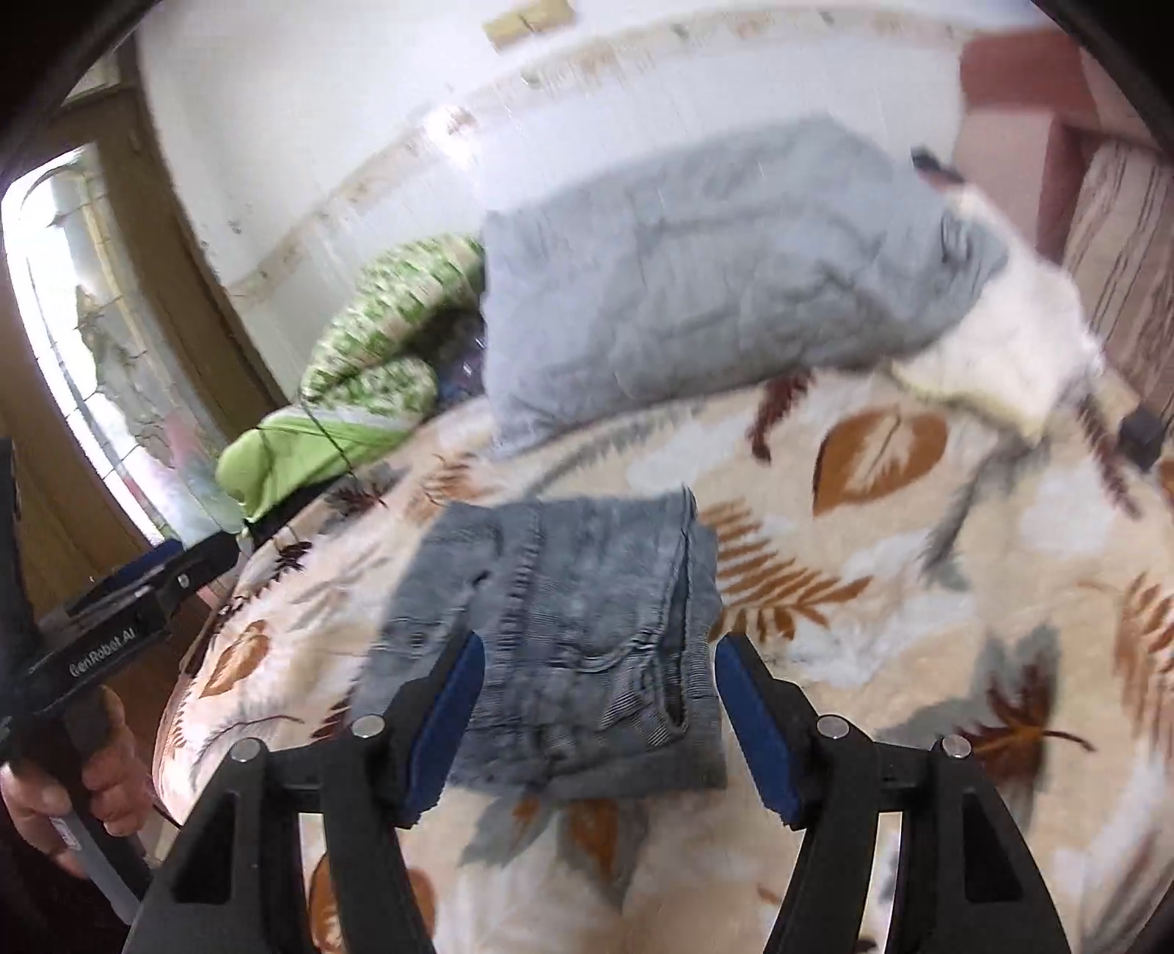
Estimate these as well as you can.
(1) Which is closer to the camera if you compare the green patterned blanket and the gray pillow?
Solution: Pretty sure it's the gray pillow.
